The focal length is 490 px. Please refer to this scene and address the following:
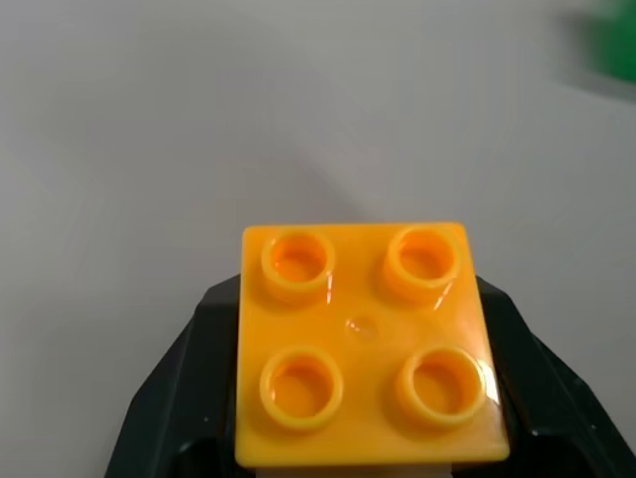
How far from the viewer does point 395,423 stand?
0.201 ft

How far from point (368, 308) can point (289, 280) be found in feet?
0.040

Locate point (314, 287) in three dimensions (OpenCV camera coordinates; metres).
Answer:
(-0.001, 0.007, 0.067)

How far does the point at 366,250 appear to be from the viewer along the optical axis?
0.073 m

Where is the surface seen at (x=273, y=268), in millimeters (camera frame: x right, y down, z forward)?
(-6, 4, 70)

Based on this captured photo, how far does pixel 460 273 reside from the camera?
7.2cm

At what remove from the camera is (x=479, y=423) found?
0.061 metres

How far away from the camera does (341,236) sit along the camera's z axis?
0.241 feet

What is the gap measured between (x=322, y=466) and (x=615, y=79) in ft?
0.456

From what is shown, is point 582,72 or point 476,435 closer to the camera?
point 476,435

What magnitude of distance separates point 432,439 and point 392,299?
1.9cm

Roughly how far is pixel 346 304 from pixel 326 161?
0.055 m

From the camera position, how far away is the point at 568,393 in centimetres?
6.4

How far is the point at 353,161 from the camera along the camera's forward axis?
11.7 cm

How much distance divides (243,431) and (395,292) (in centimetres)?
2.8

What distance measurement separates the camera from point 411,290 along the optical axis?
6.8 centimetres

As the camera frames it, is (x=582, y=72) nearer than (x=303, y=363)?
No

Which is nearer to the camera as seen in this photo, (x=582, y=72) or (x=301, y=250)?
(x=301, y=250)

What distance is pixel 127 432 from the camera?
0.057 meters

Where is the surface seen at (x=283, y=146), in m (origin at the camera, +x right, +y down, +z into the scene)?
(-0.008, -0.022, 0.117)
